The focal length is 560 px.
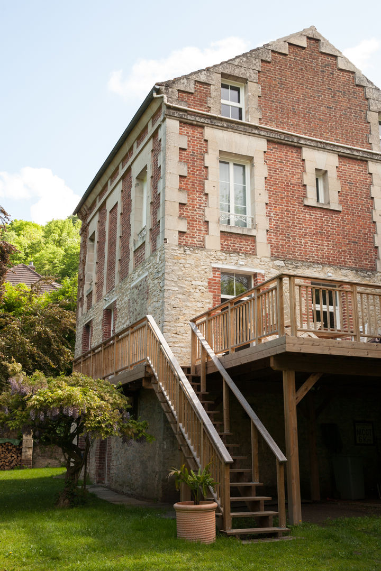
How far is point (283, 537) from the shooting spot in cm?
758

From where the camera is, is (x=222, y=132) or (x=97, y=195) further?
(x=97, y=195)

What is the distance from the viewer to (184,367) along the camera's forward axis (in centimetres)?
1166

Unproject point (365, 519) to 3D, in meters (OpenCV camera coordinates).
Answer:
(2.74, 3.67, 8.80)

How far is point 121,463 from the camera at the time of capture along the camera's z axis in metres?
14.3

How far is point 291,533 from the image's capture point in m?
7.86

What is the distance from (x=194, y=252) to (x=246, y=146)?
3387 mm

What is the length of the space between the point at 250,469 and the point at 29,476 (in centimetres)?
1185

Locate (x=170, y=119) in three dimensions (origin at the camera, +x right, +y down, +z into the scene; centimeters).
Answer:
(-49, -411, 1388)

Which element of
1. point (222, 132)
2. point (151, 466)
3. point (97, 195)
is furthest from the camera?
point (97, 195)

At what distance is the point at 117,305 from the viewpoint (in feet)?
53.7

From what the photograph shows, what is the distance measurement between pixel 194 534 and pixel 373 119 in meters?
13.2

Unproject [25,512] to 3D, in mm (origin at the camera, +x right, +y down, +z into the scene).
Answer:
(-2936, 4039, 10008)

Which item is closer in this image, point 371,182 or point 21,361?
point 371,182

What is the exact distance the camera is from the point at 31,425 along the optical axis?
10.3m

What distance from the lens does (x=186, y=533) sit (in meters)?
7.25

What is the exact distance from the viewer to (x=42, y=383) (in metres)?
10.1

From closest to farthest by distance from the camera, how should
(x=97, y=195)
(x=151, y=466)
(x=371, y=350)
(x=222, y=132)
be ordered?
(x=371, y=350) → (x=151, y=466) → (x=222, y=132) → (x=97, y=195)

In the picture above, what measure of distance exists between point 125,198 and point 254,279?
17.6ft

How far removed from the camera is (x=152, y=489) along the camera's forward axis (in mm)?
12016

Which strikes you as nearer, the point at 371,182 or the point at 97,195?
the point at 371,182

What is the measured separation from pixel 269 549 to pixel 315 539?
0.84m

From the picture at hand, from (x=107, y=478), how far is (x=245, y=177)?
950 centimetres
